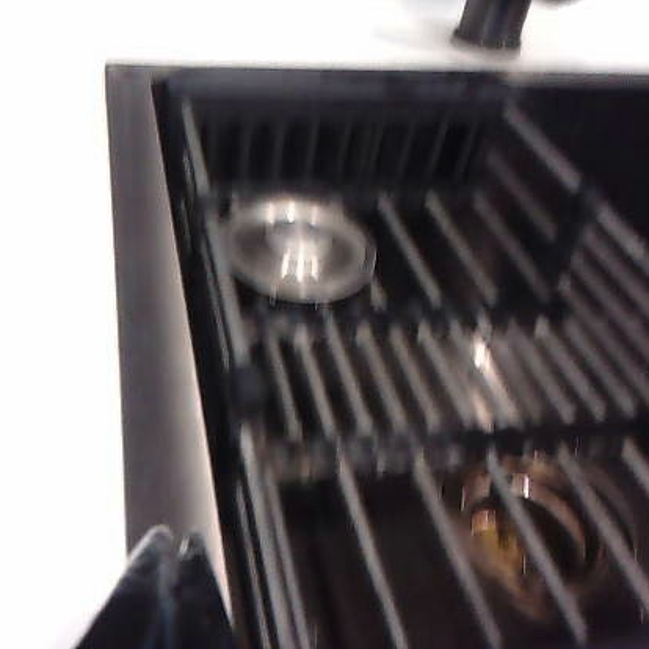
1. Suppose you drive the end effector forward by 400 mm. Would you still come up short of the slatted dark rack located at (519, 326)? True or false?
false
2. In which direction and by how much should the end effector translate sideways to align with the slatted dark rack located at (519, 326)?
right 148 mm
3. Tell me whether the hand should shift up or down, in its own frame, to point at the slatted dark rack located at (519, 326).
down
